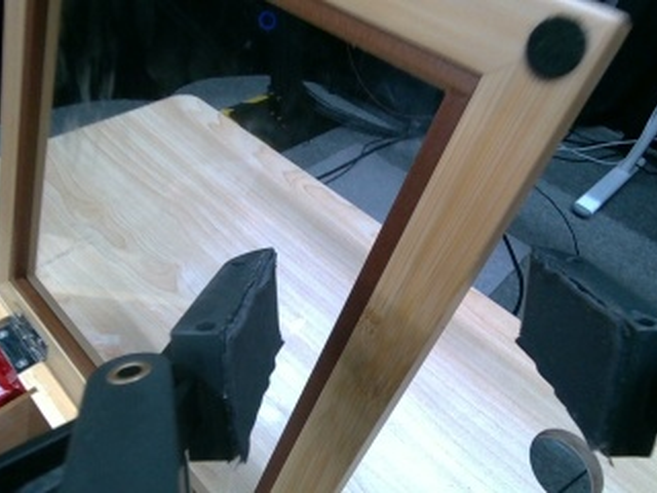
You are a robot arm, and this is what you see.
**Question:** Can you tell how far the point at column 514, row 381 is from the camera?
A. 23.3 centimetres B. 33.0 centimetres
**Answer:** B. 33.0 centimetres

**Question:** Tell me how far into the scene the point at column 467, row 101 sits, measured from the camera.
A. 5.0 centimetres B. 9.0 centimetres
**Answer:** B. 9.0 centimetres

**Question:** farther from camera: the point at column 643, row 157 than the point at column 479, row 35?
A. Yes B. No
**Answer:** A. Yes

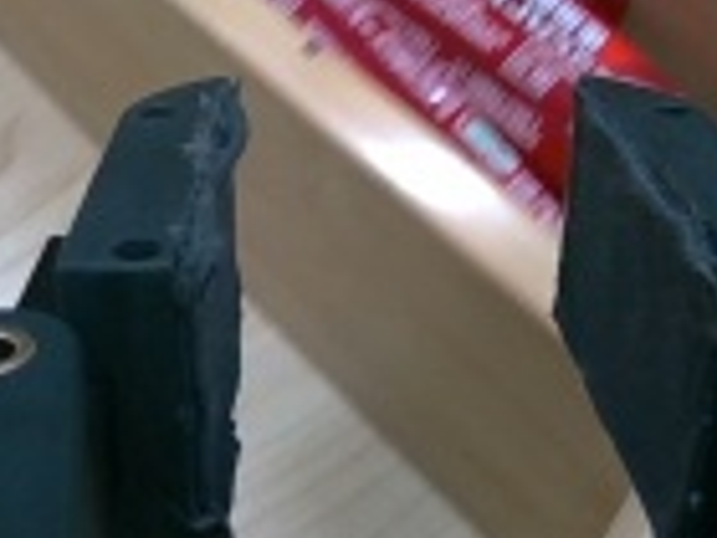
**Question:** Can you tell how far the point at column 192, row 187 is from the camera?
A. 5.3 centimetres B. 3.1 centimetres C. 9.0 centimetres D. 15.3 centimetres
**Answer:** C. 9.0 centimetres

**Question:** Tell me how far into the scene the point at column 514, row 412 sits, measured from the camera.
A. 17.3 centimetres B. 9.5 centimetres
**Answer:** A. 17.3 centimetres

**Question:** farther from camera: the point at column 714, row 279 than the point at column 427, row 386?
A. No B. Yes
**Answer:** A. No

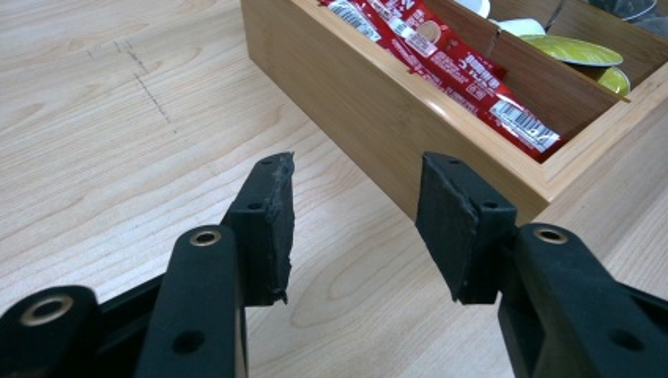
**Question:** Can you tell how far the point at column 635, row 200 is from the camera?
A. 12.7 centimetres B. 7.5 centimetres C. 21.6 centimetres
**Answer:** C. 21.6 centimetres

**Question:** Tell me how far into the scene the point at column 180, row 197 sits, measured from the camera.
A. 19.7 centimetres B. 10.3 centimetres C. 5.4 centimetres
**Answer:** A. 19.7 centimetres

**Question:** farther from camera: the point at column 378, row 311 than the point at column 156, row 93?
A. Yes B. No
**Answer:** B. No

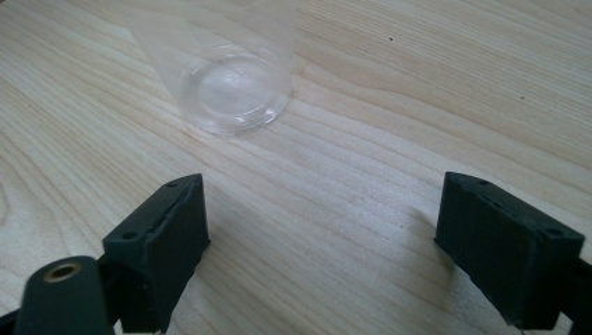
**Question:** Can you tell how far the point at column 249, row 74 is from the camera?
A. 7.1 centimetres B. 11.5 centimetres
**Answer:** B. 11.5 centimetres

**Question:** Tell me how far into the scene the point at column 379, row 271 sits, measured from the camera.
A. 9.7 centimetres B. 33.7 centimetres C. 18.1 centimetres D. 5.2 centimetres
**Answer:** A. 9.7 centimetres

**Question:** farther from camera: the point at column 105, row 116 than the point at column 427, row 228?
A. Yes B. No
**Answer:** A. Yes

